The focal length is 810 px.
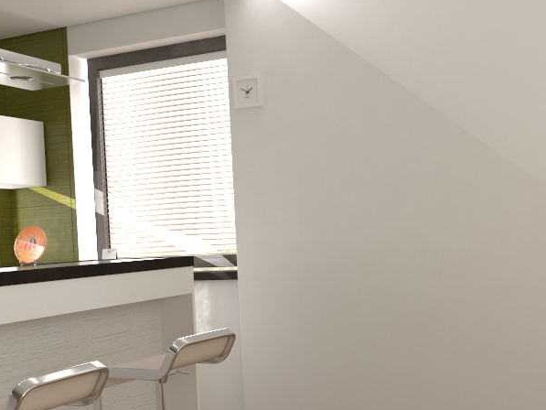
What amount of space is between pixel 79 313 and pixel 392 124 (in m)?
1.91

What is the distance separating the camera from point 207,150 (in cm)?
520

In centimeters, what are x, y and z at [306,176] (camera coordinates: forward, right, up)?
(458, 19, 16)

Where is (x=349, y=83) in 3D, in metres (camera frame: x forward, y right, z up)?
(4.48, 0.42, 0.66)

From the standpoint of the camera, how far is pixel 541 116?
404cm

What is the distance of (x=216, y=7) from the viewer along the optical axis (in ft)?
16.3

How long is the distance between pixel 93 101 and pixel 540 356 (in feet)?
10.9

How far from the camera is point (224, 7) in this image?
4.81 metres

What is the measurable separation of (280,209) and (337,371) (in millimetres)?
969

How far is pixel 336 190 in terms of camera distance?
4.50 m

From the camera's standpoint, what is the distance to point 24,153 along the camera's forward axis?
17.4 feet

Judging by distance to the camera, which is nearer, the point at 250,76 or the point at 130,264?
the point at 130,264

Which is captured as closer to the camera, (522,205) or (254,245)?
(522,205)

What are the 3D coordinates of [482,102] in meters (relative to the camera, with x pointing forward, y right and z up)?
(4.17, 1.06, 0.52)

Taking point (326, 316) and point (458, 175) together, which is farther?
point (326, 316)

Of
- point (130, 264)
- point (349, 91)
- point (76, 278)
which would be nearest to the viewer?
point (76, 278)

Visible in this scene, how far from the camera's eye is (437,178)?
14.0 feet

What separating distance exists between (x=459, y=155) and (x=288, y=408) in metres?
1.72

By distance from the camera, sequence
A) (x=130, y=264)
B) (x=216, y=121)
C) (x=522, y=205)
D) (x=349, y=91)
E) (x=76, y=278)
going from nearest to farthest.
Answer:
(x=76, y=278), (x=130, y=264), (x=522, y=205), (x=349, y=91), (x=216, y=121)

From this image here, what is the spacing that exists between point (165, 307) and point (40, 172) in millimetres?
1671

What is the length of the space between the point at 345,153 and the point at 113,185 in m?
1.81

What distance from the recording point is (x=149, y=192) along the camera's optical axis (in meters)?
5.39

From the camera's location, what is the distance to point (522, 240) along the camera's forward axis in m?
4.07
